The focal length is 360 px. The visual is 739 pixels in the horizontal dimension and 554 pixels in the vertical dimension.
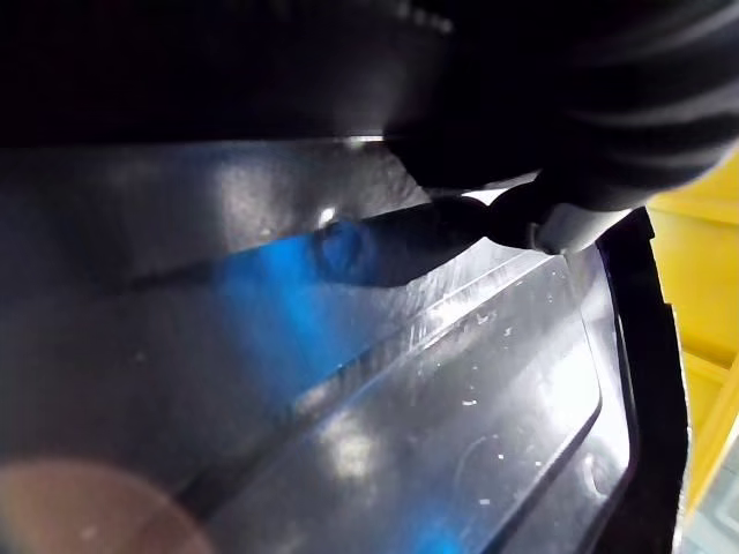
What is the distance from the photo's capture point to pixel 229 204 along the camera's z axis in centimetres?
6.6

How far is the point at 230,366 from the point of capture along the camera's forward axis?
0.212 feet

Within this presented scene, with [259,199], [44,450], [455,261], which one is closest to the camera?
[44,450]

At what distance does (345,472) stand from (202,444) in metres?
0.030

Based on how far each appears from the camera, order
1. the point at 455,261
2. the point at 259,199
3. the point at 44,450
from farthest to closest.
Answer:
the point at 455,261, the point at 259,199, the point at 44,450

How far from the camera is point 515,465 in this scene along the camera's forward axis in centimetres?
13.2

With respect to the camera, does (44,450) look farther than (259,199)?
No

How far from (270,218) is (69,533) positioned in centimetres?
5.8

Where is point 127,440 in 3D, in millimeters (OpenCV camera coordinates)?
(-38, 22, 55)

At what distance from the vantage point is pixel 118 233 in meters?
0.059

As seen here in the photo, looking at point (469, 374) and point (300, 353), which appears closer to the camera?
point (300, 353)

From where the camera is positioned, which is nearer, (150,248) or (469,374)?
(150,248)

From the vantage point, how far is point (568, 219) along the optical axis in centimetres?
8.0

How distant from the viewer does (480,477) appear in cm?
11.8

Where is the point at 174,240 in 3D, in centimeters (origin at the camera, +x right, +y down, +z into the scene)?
(-3.6, -1.0, 6.3)

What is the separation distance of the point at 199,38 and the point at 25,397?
52mm

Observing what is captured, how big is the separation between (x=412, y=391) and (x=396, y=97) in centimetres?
6.5

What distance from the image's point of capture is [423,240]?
0.320ft

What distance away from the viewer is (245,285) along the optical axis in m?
0.068

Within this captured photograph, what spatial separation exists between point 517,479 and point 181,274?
0.427 ft

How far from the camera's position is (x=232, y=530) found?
2.55 inches

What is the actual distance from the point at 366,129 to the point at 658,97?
5.2 cm

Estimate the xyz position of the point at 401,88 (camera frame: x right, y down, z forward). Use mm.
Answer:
(4, -39, 66)
